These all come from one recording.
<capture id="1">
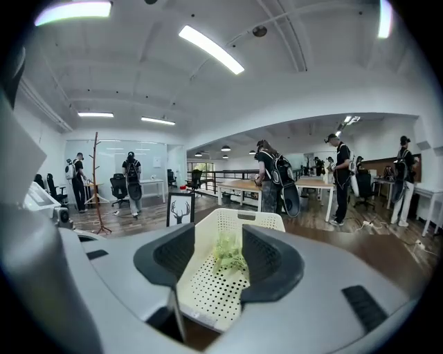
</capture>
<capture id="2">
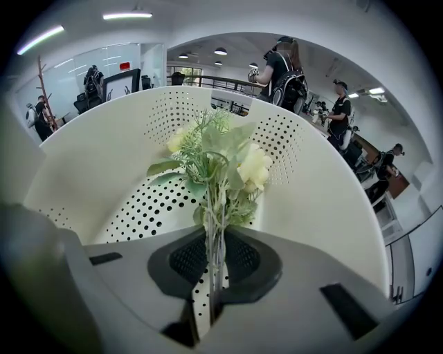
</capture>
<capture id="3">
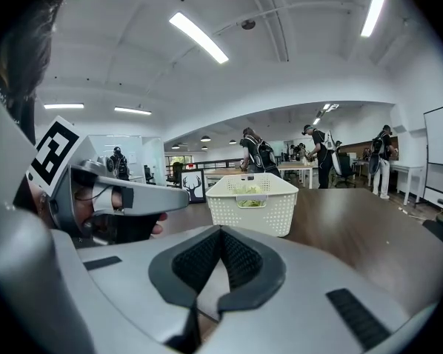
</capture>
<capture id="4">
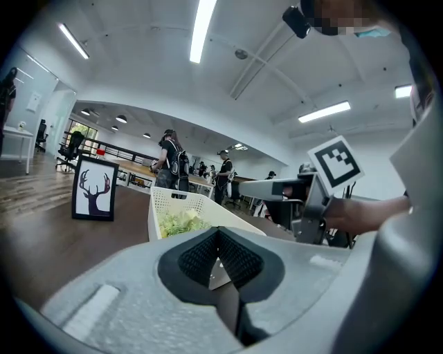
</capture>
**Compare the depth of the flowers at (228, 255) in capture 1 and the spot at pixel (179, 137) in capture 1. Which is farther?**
I'd go with the spot at pixel (179, 137) in capture 1.

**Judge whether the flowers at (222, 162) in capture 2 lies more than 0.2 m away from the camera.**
no

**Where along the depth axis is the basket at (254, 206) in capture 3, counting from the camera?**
0.27 m or so.

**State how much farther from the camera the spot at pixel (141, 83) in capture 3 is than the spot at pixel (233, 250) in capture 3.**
Looks like 2.27 m.

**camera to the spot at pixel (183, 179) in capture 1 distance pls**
Estimated at 5.04 m.

